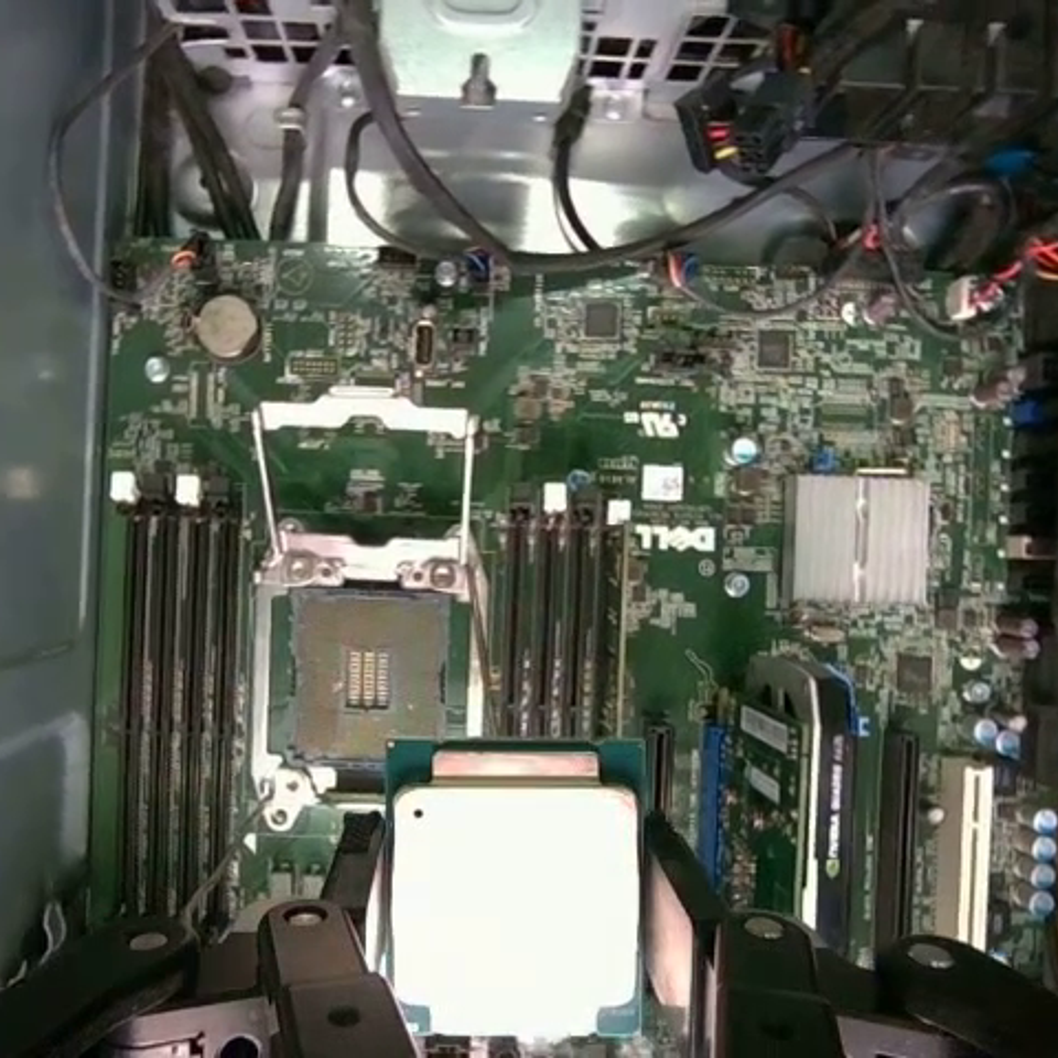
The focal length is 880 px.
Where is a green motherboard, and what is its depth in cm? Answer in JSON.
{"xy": [624, 490], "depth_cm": 29.0}
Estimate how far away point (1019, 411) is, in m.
0.288
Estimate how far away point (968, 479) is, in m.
0.291
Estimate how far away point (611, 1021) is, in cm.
14.4
